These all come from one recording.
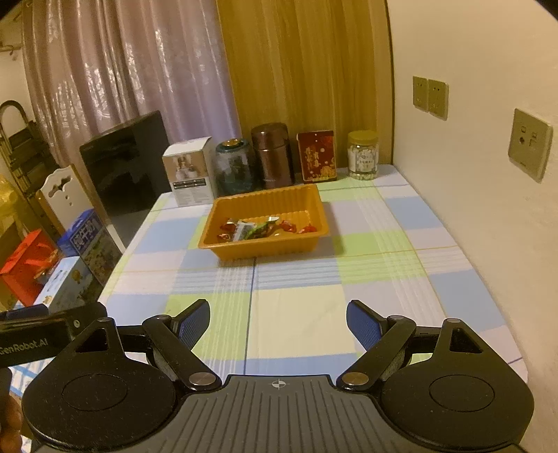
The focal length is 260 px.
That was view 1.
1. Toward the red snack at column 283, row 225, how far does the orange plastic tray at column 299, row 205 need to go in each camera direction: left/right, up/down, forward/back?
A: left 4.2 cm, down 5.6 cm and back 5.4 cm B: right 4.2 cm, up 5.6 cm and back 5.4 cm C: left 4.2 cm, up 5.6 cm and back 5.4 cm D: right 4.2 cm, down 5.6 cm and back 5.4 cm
A
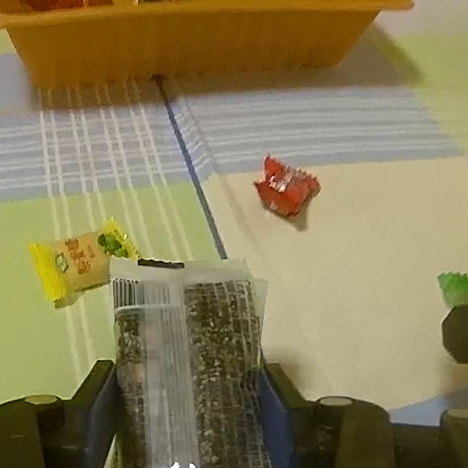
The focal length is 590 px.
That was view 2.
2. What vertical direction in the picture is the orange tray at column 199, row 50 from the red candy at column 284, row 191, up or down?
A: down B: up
B
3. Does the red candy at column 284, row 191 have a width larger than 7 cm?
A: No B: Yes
A
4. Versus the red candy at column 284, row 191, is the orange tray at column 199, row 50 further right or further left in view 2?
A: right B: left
B
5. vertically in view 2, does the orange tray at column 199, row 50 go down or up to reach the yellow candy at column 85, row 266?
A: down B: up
A
